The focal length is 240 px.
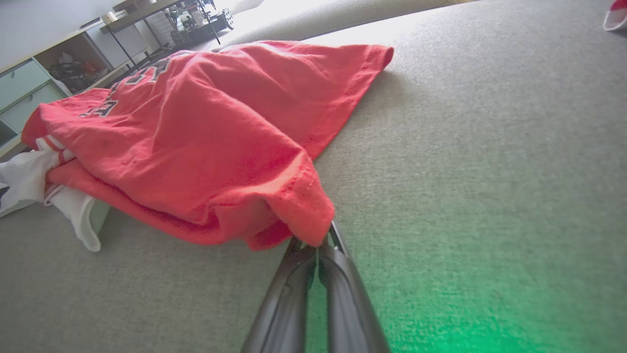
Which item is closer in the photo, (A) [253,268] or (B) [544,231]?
(B) [544,231]

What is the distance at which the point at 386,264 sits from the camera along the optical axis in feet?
0.310

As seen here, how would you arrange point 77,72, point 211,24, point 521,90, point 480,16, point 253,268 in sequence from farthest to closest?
point 211,24 > point 77,72 > point 480,16 > point 521,90 > point 253,268

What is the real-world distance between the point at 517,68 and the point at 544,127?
0.189 feet

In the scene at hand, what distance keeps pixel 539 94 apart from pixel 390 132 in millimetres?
81

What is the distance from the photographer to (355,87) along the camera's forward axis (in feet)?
0.524

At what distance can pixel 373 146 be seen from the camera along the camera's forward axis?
136 millimetres

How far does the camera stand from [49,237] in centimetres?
17.6

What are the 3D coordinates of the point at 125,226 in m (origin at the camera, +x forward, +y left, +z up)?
(0.157, 0.124, -0.034)

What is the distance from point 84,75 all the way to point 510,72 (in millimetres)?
2800

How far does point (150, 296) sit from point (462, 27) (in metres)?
0.296

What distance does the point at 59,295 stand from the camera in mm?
137

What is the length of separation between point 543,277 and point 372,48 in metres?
0.164

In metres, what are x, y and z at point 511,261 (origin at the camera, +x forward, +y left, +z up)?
(0.083, -0.069, -0.030)

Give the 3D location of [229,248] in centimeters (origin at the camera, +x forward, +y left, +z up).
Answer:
(12.1, 4.2, -3.7)

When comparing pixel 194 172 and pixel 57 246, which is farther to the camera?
pixel 57 246

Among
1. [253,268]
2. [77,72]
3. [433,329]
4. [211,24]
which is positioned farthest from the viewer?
[211,24]

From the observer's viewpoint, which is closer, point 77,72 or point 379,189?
point 379,189

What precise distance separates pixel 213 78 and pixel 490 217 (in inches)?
5.80

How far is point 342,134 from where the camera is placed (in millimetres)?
149

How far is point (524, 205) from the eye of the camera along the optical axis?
0.092 m

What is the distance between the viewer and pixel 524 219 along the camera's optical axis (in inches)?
3.52

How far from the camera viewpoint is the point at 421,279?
88mm
